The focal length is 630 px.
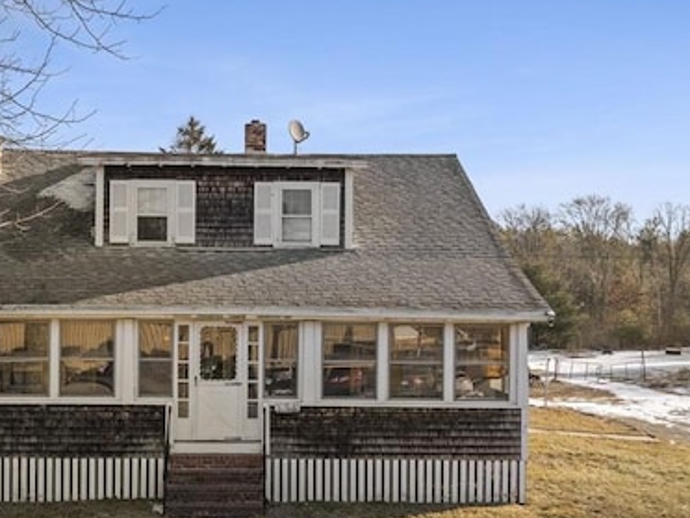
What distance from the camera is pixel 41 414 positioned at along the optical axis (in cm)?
926

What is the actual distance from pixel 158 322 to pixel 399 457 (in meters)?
4.40

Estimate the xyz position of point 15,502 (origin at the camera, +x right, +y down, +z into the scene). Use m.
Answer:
(-5.10, 3.77, 8.99)

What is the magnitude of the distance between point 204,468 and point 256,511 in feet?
3.54

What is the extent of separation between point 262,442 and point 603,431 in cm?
1153

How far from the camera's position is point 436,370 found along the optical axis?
1034cm

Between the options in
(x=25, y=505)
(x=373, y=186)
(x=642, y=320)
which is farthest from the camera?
(x=642, y=320)

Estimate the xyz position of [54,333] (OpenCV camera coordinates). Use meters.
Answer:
(-4.57, 1.16, 9.40)

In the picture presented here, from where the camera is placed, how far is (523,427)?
1035cm

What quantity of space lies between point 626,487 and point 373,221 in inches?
251

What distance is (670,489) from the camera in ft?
38.0

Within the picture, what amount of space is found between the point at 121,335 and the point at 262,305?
229 cm

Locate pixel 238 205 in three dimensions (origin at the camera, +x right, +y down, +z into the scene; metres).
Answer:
(-1.97, -0.98, 11.54)

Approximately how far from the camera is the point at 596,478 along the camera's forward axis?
12027 mm

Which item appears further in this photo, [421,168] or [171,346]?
[421,168]

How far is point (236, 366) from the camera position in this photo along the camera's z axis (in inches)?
397

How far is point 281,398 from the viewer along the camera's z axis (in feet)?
32.8

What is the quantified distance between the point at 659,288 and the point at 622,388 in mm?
27738

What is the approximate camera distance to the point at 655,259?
54.7 meters

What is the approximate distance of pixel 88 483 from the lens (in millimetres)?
9253

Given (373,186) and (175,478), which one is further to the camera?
(373,186)

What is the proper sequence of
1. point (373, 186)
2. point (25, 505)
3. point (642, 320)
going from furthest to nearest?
point (642, 320)
point (373, 186)
point (25, 505)

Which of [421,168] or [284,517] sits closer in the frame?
[284,517]
